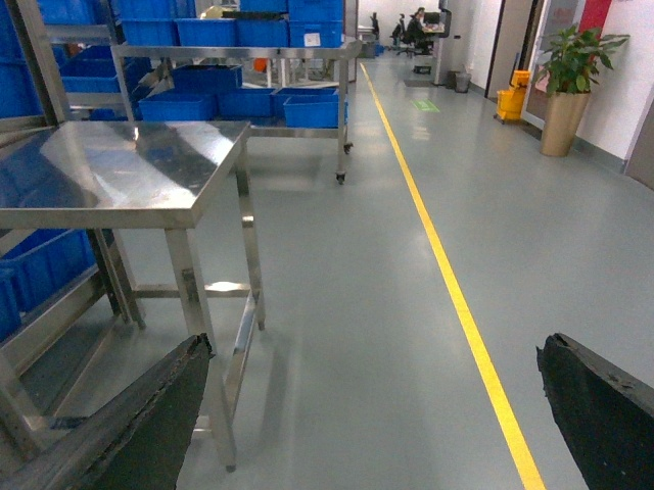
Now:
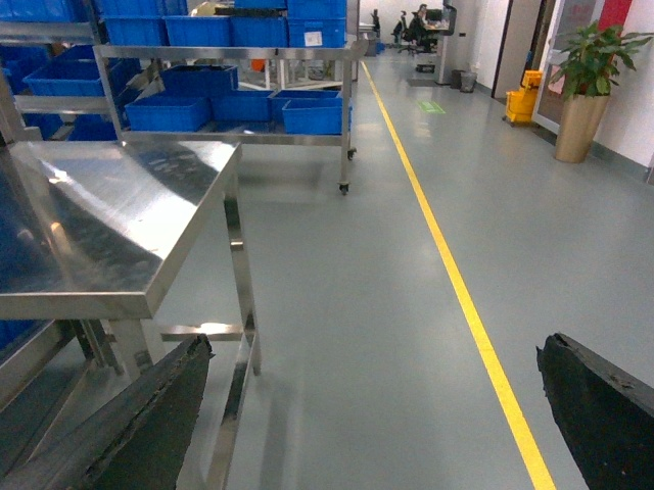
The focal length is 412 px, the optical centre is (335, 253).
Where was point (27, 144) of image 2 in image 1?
[74, 124]
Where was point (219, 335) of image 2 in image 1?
[230, 292]
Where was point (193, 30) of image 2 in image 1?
[202, 31]
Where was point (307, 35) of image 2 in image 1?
[306, 36]
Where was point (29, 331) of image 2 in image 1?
[68, 286]
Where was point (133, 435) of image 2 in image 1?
on the gripper
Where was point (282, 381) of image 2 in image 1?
[283, 335]
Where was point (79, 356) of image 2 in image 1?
[107, 313]
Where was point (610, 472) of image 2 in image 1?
on the gripper
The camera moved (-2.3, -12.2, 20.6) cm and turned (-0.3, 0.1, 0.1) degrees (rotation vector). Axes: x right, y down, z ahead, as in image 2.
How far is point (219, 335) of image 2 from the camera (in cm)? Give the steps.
In image 1: (230, 292)
Lens distortion: small
Corrected for the turn = (230, 292) rotated by (0.3, -0.1, -0.1) degrees = (229, 290)
Disparity in y = 290 - 335 = -45 px
Pixels from centre = 290 - 253 = 37 px
Depth = (focal length * move down - pixels from centre * move ahead) / disparity = (412 * (-12.2) - 37 * 20.6) / (-45) = (-5026.4 - 762.2) / (-45) = -5788.6 / (-45) = 128.6 cm
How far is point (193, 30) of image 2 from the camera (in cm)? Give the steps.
In image 1: (202, 31)
Lens distortion: small
Corrected for the turn = (202, 31) rotated by (0.3, -0.1, -0.1) degrees = (200, 28)
Disparity in x = 200 - 193 = 7 px, too small to triangulate
Estimated depth ~ 232.4 cm
